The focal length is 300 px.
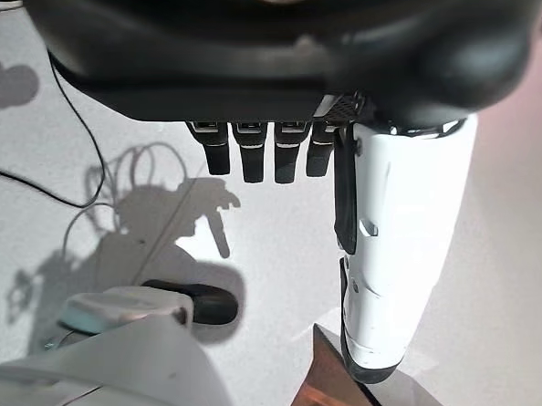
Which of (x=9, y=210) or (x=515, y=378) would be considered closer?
(x=9, y=210)

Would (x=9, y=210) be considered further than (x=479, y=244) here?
No

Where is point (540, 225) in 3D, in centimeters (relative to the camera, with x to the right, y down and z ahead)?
(75.4, 6.4, 82.6)

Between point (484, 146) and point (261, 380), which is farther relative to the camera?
point (484, 146)

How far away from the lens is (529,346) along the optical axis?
0.77m

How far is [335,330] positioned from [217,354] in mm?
251

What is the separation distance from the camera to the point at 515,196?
81.9 centimetres

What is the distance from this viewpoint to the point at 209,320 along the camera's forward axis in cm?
56.3

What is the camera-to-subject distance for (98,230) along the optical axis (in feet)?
1.83

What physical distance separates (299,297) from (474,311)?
462mm

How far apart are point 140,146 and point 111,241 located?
0.19 m

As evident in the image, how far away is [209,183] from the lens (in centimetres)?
61.9

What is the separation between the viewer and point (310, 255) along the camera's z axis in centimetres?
65.3

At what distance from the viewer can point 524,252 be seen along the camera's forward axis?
799 mm

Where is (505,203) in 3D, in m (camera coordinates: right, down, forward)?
(0.637, 0.000, 0.806)

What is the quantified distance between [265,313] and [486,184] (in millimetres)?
681

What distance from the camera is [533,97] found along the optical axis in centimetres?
88.7

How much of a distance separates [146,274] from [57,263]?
0.502 ft

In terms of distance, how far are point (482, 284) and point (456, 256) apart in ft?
0.33

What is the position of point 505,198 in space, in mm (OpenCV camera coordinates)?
(642, -12, 809)

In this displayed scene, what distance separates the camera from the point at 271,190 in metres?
0.65
